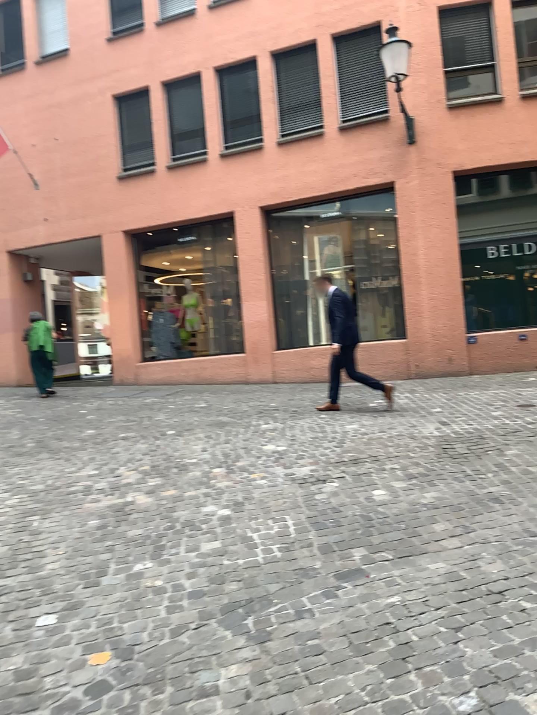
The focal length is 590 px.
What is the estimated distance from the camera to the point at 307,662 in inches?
88.5

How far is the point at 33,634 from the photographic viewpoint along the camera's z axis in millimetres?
2684

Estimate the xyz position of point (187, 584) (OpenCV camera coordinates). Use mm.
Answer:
(-409, 1200, 3037)

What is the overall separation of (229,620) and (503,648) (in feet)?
3.80

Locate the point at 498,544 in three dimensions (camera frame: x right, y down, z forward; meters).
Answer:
(1.19, 1.01, 3.06)

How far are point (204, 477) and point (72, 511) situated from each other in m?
1.04

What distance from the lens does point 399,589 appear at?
107 inches

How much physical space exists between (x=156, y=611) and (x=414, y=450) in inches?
112

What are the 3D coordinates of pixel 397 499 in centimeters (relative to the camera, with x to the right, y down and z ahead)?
(85, 99, 390)

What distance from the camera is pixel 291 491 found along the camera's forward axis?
168 inches

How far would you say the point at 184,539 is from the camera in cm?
358

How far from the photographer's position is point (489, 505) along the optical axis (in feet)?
11.9

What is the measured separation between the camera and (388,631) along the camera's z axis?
2371 mm

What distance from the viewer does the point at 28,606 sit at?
2939 mm

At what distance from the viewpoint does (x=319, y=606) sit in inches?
106
